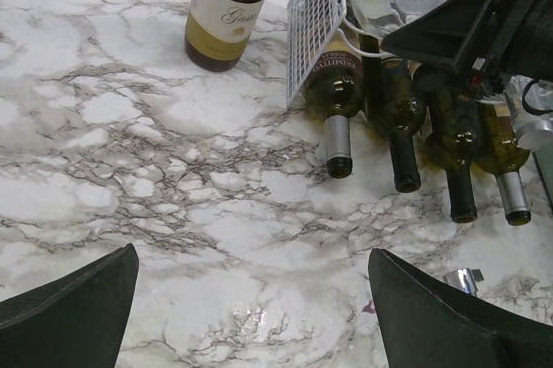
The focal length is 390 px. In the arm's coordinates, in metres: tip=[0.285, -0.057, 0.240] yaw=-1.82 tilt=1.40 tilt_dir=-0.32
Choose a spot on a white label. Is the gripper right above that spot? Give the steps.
White label: pixel (228, 20)
Where the gripper would land: (171, 351)
Offset right in the picture ≈ 0.009 m
Offset up in the picture ≈ 0.323 m
Picture right, in the arm's axes = (cos(yaw), sin(yaw)) = (cos(-1.82), sin(-1.82)) = (-0.247, -0.969)
Picture up, in the arm's axes = (-sin(yaw), cos(yaw)) = (0.969, -0.247)
Move = offset right × picture right + offset up × picture up = 0.009 × (-0.247, -0.969) + 0.323 × (0.969, -0.247) = (0.311, -0.089) m
New position = tip + move = (0.285, -0.057) + (0.311, -0.089) = (0.596, -0.146) m
Length of the move = √(0.311² + (-0.089)²) = 0.323 m
Lined up (within 0.02 m)? 0.323 ≥ 0.02, so no
